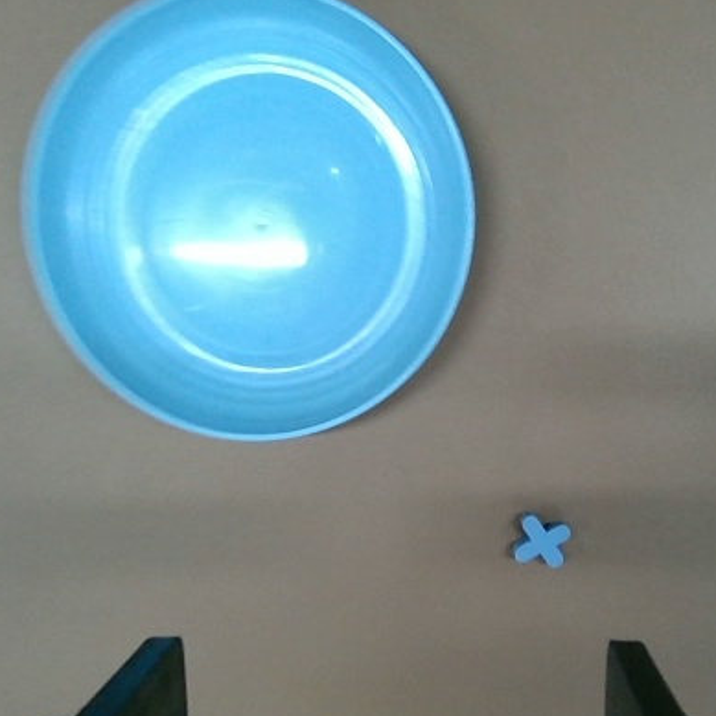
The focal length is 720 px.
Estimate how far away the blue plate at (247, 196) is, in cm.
31.8
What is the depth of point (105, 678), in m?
0.370
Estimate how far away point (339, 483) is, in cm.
35.5
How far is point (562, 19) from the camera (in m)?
0.324
